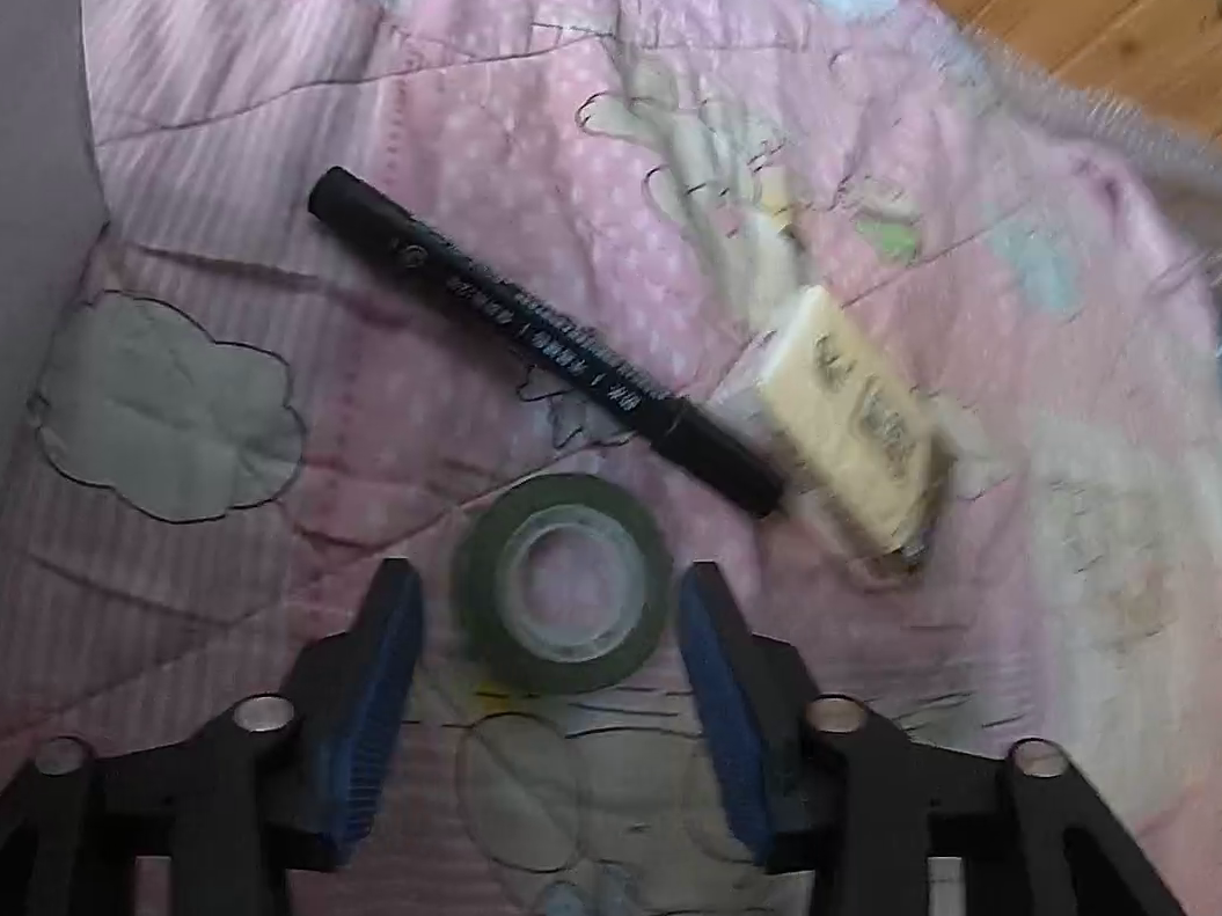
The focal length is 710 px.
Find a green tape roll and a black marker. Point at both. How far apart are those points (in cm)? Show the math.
Green tape roll: at (564, 588), depth ≈ 15.3 cm
Black marker: at (539, 339), depth ≈ 16.4 cm
Gap across the image ≈ 5.6 cm
Depth gap = 16.4 − 15.3 = 1.1 cm
Straight-line distance = √(gap across the image² + depth gap²) = √(5.6² + 1.1²) = 5.7 cm
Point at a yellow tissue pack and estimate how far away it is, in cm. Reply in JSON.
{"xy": [857, 409], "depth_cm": 17.6}
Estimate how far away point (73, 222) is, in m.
0.122
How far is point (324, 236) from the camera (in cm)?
16.2
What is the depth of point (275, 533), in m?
0.133
